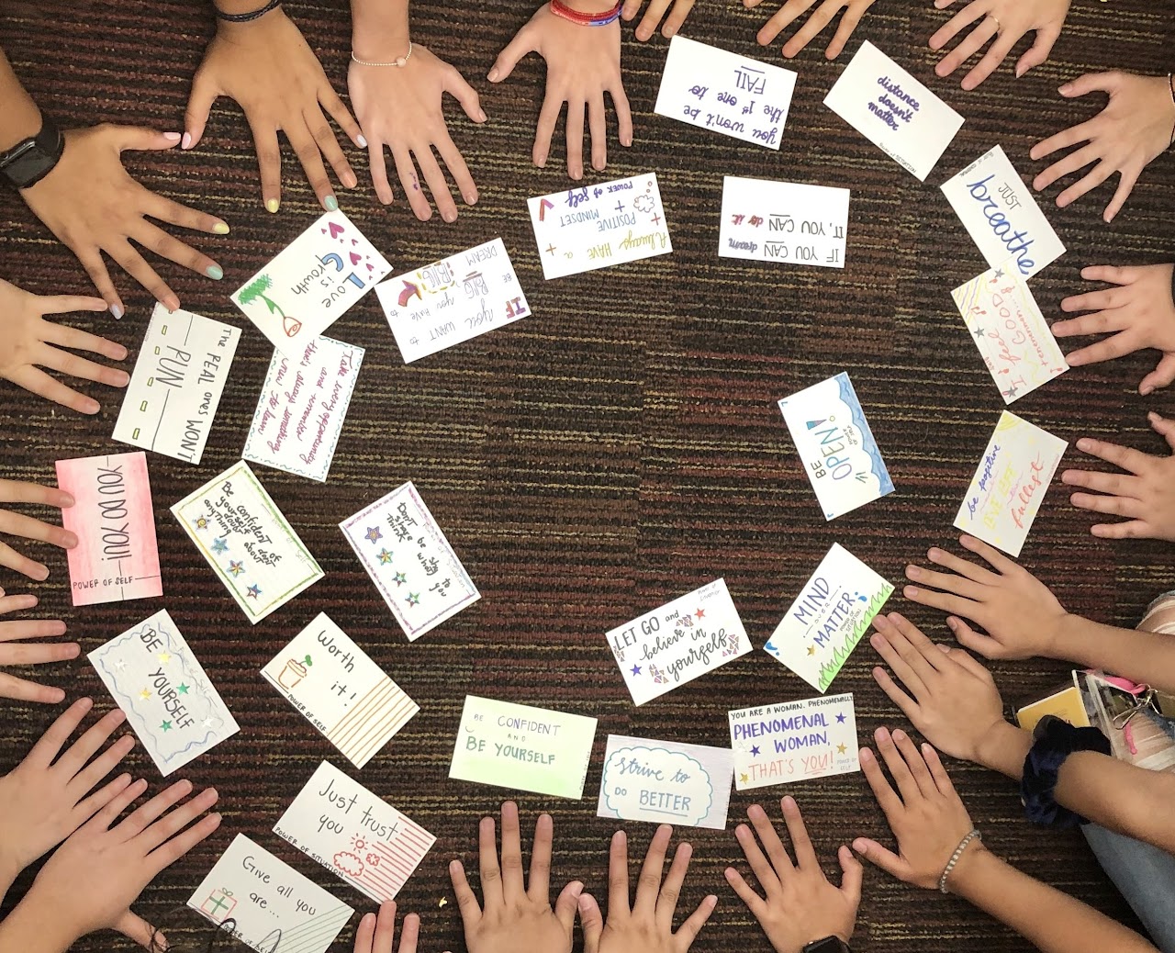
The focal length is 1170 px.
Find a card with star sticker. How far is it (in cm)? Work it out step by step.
Location: (163, 692)
Endpoints: (124, 633), (202, 754)
Apparent size = sqrt((202 - 124)^2 + (754 - 633)^2) = 144 px
True size: about 12.5 cm
Depth = focal length * true size / apparent size = 1170 * 12.5 / 144 = 101.6 cm
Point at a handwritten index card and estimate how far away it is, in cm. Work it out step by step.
Location: (176, 385)
Endpoints: (154, 450), (200, 316)
Apparent size = sqrt((200 - 154)^2 + (450 - 316)^2) = 142 px
True size: about 12.3 cm
Depth = focal length * true size / apparent size = 1170 * 12.3 / 142 = 101.3 cm
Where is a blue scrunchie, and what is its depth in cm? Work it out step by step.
Location: (1049, 767)
Endpoints: (1037, 823), (1068, 723)
Apparent size = sqrt((1068 - 1037)^2 + (823 - 723)^2) = 105 px
True size: about 9.2 cm
Depth = focal length * true size / apparent size = 1170 * 9.2 / 105 = 102.5 cm
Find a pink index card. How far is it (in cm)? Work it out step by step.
Location: (110, 529)
Endpoints: (103, 456), (118, 600)
Apparent size = sqrt((118 - 103)^2 + (600 - 456)^2) = 145 px
True size: about 12.6 cm
Depth = focal length * true size / apparent size = 1170 * 12.6 / 145 = 101.7 cm
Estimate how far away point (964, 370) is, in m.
1.094
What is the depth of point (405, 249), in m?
1.033
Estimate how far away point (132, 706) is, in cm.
100.8
